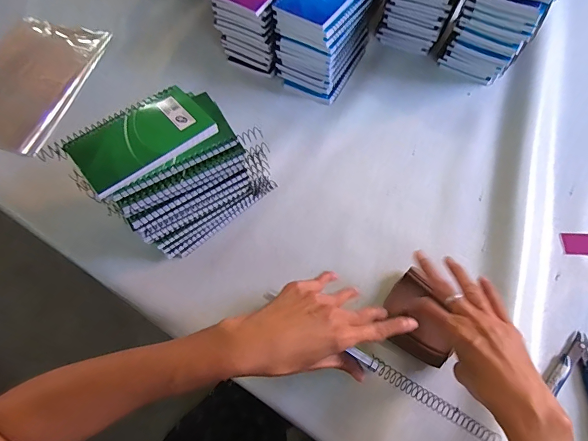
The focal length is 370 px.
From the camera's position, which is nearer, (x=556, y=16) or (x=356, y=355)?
(x=356, y=355)

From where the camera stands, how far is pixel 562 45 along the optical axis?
0.608 m

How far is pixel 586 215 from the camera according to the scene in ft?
1.560

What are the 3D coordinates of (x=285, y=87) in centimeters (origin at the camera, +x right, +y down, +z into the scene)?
(-1.2, -20.9, 61.2)

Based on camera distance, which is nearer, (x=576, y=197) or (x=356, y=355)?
(x=356, y=355)

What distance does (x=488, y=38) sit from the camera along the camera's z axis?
0.539 metres

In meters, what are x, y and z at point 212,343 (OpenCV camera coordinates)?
(-0.066, 0.102, 0.301)

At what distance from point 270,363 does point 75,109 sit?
516mm

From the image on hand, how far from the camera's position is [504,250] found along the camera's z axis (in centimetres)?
44.7

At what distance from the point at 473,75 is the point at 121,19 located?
24.13 inches

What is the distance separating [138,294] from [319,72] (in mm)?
394

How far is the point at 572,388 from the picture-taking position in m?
0.373

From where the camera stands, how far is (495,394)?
11.45 inches

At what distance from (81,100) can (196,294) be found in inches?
14.61

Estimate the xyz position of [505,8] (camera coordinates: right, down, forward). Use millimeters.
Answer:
(276, -273, 491)

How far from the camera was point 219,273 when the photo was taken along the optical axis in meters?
0.462

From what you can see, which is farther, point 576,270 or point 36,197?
point 36,197

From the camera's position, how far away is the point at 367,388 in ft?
1.235

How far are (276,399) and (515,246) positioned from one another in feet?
1.110

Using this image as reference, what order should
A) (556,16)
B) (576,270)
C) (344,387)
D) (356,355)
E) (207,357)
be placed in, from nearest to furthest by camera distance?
(207,357)
(356,355)
(344,387)
(576,270)
(556,16)

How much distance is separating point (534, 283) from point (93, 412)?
0.461 metres

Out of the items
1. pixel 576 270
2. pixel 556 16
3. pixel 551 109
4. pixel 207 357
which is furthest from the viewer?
pixel 556 16

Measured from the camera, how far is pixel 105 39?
26.61 inches
